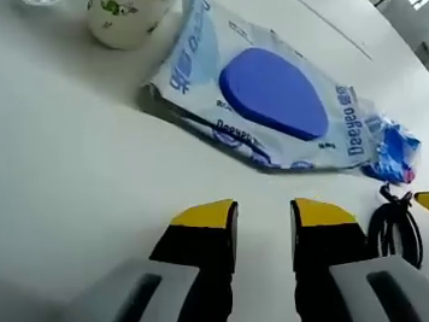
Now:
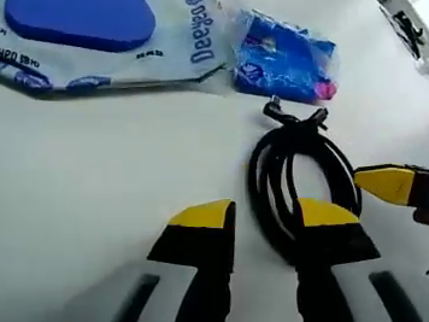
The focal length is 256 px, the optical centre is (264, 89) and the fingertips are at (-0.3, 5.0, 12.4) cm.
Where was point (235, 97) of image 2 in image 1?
[363, 178]
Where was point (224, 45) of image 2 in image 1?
[370, 145]
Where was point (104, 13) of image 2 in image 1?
[298, 108]
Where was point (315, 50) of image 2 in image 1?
[405, 144]
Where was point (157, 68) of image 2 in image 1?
[334, 158]
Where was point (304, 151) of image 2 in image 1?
[394, 219]
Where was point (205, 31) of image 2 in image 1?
[357, 132]
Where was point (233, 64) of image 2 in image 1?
[374, 159]
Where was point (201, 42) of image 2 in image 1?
[355, 140]
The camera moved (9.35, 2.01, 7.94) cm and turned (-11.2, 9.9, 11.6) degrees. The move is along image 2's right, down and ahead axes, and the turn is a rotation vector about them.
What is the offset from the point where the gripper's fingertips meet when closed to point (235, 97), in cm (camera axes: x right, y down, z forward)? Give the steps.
Match in image 1: (363, 178)
Lens distortion: too large to triangulate
Depth by eye: about 19.2 cm
Right of the camera = (x - centre x) * depth / focal length = (235 - 264) * 19.2 / 256 = -2.2 cm
Down from the camera = (y - centre y) * depth / focal length = (97 - 89) * 19.2 / 256 = 0.6 cm
Offset = (right, down, depth) - fingertips = (-2.2, 0.6, 19.2) - (-0.3, 5.0, 12.4) = (-1.9, -4.4, 6.8) cm
Between the fingers? no
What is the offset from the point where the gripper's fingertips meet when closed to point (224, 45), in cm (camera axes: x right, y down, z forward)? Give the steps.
Match in image 1: (370, 145)
Lens distortion: too large to triangulate
Depth by eye: about 17.1 cm
Right of the camera = (x - centre x) * depth / focal length = (224 - 264) * 17.1 / 256 = -2.7 cm
Down from the camera = (y - centre y) * depth / focal length = (45 - 89) * 17.1 / 256 = -2.9 cm
Offset = (right, down, depth) - fingertips = (-2.7, -2.9, 17.1) - (-0.3, 5.0, 12.4) = (-2.4, -7.9, 4.7) cm
Between the fingers? no
